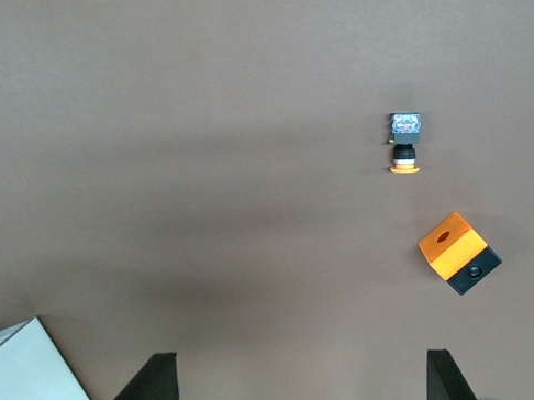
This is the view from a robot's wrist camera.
The width of the block at pixel [455, 251] is 9.0 centimetres.
The camera sees the block at pixel [455, 251] at a depth of 54.7 centimetres.
